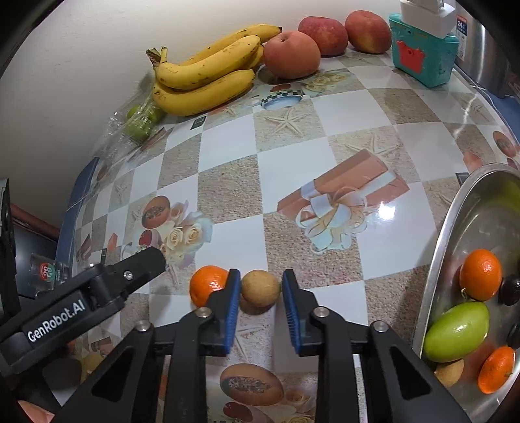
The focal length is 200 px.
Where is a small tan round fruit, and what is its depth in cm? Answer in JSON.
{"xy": [260, 287], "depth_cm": 11.9}
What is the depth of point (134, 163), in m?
0.276
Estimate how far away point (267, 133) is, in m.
0.185
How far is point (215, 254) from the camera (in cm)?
16.4
